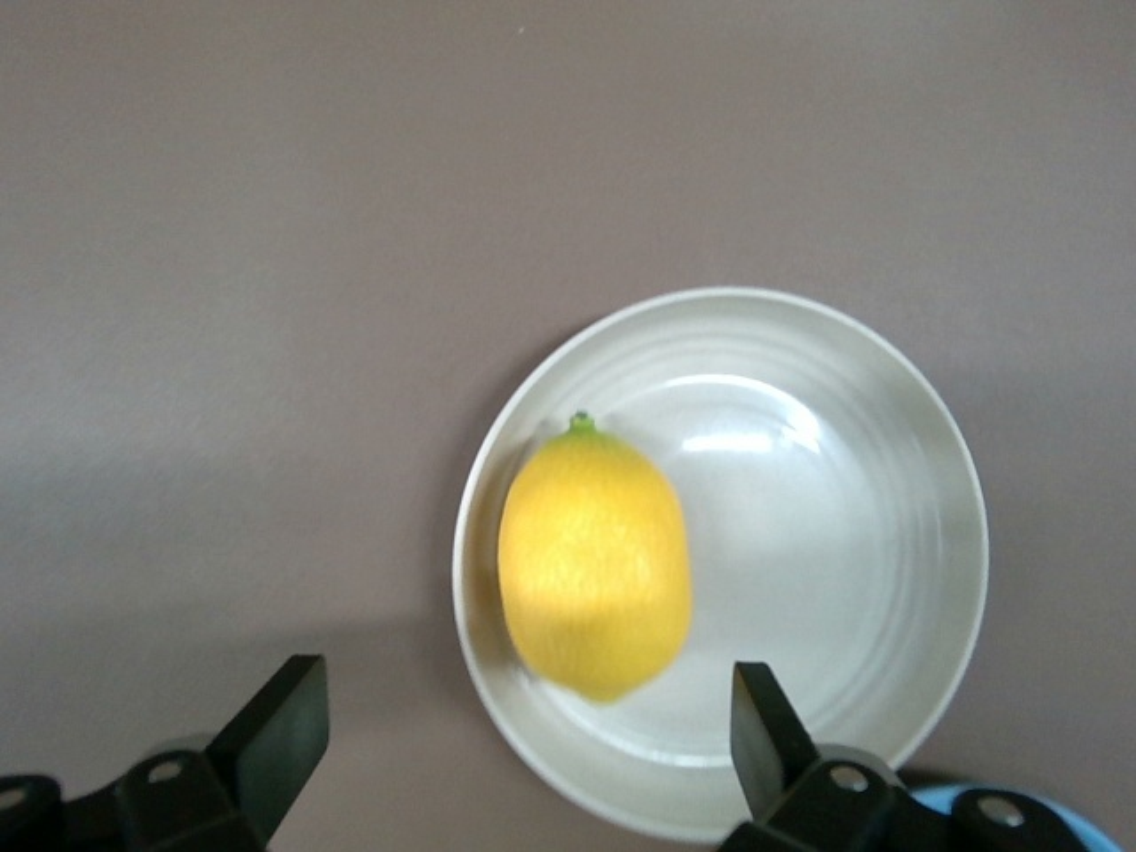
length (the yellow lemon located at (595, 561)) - 89 mm
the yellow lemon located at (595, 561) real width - 58 mm
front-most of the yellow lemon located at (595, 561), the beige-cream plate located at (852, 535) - the yellow lemon
